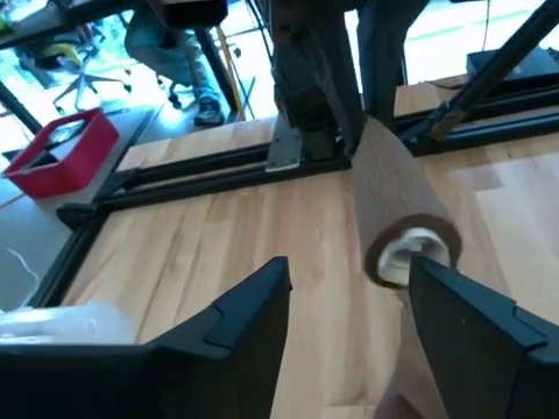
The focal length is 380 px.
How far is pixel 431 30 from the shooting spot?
2072 millimetres

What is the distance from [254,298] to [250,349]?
0.050ft

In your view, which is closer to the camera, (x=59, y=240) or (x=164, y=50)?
(x=59, y=240)

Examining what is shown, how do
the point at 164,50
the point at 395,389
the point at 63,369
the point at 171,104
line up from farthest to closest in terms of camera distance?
the point at 171,104 → the point at 164,50 → the point at 395,389 → the point at 63,369

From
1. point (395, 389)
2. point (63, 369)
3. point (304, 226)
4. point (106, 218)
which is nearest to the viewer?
point (63, 369)

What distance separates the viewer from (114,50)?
2.973 metres

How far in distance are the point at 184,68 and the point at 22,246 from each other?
4.269 feet

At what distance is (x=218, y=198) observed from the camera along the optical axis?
1.860 feet

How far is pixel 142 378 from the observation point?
36 millimetres

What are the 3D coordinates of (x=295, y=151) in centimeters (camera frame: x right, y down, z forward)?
(2.3, -8.2, 54.1)

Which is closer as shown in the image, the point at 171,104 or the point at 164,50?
the point at 164,50

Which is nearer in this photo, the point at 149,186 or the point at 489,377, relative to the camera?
the point at 489,377

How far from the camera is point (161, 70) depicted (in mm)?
2333

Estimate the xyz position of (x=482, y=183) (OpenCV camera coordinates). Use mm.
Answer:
(236, -30, 419)

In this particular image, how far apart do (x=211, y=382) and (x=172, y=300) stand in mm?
439

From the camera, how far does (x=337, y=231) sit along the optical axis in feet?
1.465

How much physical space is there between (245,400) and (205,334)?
13 mm

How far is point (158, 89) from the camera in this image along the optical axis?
288.1 cm

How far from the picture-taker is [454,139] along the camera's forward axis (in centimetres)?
45.9

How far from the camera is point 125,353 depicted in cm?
3.6

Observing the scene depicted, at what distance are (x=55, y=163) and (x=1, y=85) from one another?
0.643 metres

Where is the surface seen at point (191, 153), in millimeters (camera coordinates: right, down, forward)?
(-151, -98, 668)

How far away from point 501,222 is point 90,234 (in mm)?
564
